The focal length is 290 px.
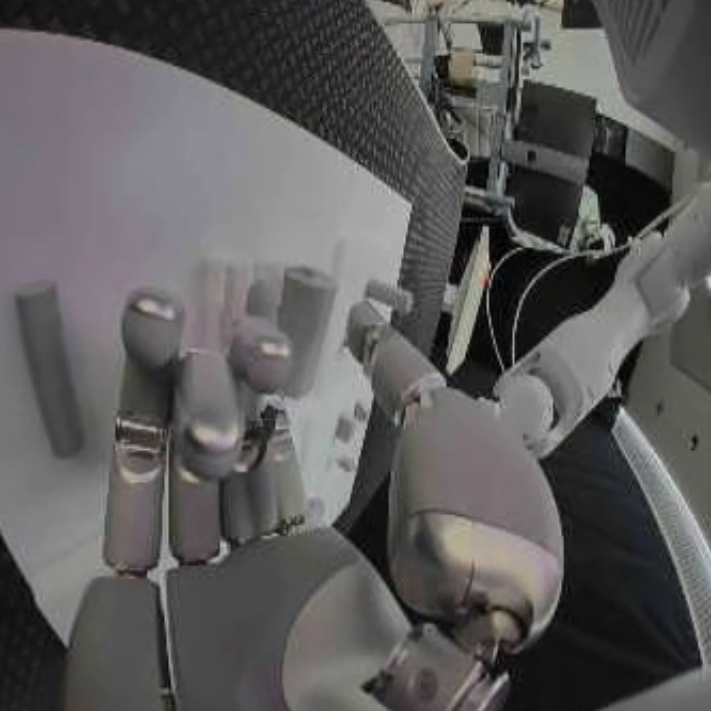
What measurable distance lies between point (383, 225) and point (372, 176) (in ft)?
0.156

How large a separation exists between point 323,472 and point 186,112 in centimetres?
30.0

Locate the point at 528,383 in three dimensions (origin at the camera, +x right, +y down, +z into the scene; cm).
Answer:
(22.9, 2.8, 34.6)

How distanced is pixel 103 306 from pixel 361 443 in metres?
0.382

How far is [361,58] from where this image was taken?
7.01 inches

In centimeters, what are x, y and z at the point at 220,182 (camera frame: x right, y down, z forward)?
(-6.0, -6.5, 11.3)

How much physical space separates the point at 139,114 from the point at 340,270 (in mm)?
164

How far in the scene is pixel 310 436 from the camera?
0.259 metres

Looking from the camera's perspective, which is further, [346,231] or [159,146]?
[346,231]

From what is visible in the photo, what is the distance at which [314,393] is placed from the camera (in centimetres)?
24.1

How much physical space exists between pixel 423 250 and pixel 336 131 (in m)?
0.285

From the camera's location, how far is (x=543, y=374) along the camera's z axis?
0.369 meters

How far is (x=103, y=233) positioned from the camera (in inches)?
2.91

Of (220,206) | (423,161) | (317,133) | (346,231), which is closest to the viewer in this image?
(220,206)

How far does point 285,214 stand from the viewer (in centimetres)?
15.5

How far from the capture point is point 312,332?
6.25 inches

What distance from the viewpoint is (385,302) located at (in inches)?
10.06

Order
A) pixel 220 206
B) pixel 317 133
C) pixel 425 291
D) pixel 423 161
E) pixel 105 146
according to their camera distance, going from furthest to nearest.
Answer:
pixel 425 291 → pixel 423 161 → pixel 317 133 → pixel 220 206 → pixel 105 146

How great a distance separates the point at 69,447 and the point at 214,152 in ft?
0.373

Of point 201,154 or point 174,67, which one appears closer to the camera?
point 174,67

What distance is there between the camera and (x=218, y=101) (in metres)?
0.098

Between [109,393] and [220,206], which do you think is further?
[220,206]

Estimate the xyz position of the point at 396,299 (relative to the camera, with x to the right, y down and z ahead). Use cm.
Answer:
(3.6, -3.8, 24.9)
